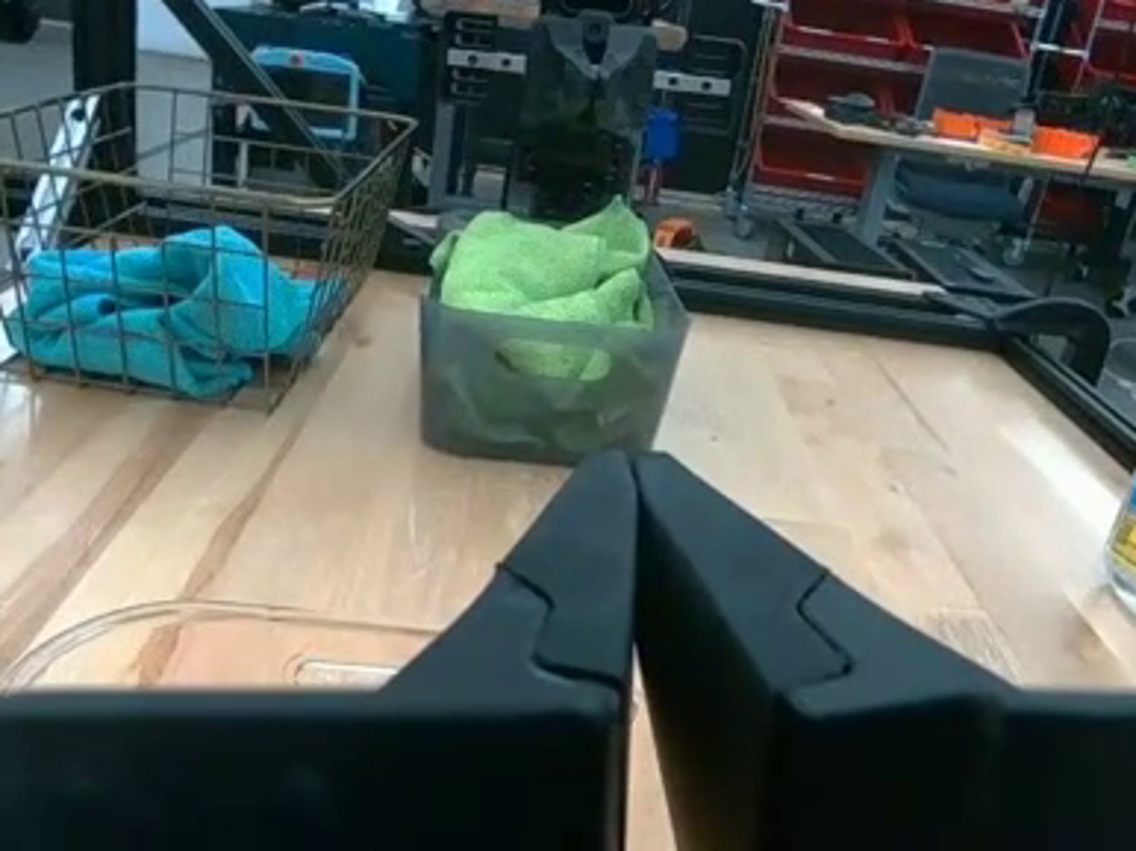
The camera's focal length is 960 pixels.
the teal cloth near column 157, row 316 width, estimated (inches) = 3
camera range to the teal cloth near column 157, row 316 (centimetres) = 49
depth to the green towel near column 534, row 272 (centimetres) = 53
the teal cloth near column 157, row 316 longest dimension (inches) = 6
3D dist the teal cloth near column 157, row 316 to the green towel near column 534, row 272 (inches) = 8
